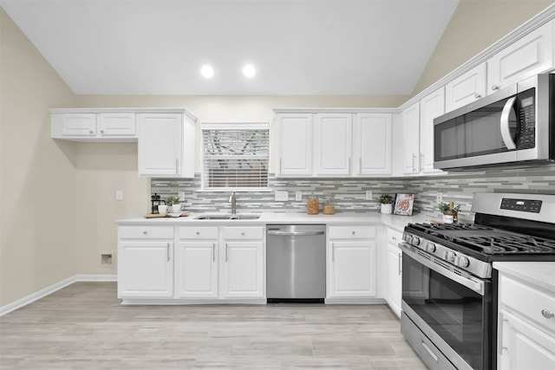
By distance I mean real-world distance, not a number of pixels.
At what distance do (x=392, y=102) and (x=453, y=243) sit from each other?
270 centimetres

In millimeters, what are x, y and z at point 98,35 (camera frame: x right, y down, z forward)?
(-1941, -1617, 3504)

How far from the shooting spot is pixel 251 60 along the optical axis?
148 inches

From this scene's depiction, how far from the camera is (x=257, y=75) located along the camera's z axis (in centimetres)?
393

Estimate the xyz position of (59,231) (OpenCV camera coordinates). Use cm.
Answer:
(-271, 58, 402)

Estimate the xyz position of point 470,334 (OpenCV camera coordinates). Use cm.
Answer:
(102, 79, 171)

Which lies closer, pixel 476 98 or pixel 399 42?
pixel 476 98

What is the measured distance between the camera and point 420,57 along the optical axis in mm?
3691

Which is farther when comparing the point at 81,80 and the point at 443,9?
the point at 81,80

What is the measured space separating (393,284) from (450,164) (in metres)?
1.35

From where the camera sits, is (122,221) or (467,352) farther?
(122,221)

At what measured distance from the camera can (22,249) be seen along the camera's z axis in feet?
11.4

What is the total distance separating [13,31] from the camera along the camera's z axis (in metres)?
3.34

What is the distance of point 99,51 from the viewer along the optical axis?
367cm

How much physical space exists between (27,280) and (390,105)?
4714mm

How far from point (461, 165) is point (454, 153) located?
0.14 m

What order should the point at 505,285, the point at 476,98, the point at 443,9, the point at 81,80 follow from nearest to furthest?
the point at 505,285 → the point at 476,98 → the point at 443,9 → the point at 81,80

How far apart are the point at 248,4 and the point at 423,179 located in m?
2.75

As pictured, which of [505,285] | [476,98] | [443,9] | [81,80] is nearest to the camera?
[505,285]

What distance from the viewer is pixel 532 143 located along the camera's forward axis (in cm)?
164

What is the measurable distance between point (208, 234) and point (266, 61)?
2.08 meters

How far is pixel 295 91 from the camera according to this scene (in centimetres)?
412

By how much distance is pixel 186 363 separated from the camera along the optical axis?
2.37 metres
